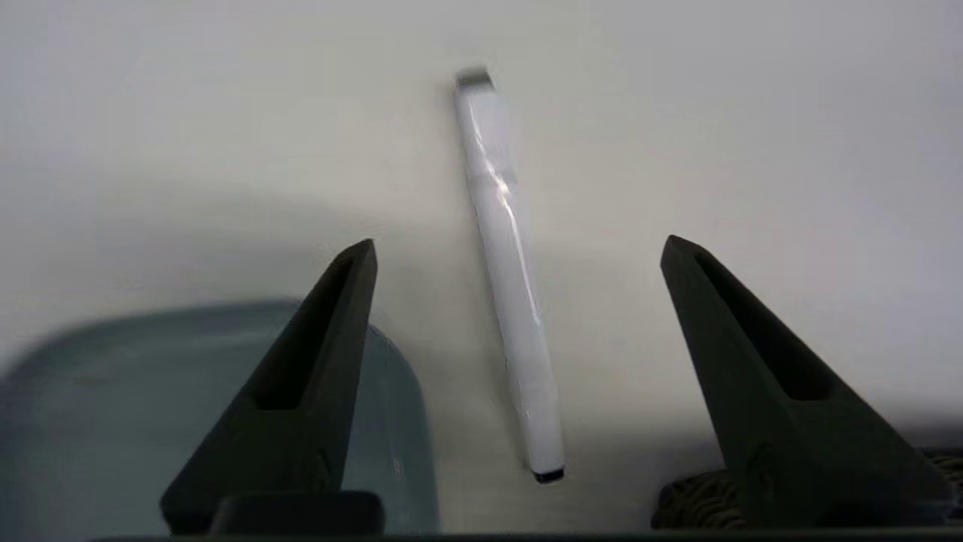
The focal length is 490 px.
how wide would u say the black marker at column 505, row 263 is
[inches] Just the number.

0.6

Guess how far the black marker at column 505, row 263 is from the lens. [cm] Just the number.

17.9

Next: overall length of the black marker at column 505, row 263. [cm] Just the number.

16.1

